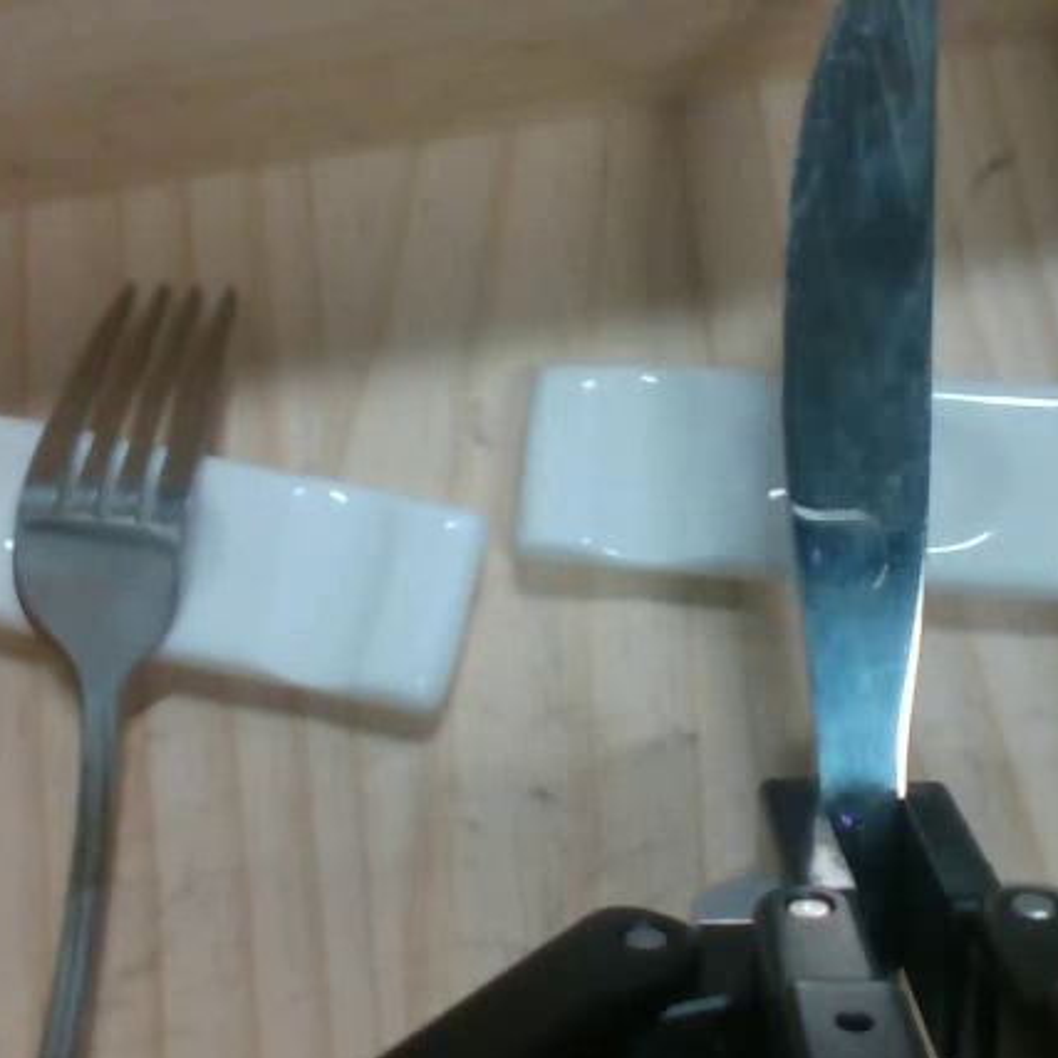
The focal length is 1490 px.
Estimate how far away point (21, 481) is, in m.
0.243
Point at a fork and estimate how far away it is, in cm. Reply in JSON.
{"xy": [90, 618], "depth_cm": 23.8}
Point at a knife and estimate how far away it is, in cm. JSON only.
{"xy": [853, 422], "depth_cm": 18.3}
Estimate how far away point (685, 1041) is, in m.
0.131
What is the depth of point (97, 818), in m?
0.239
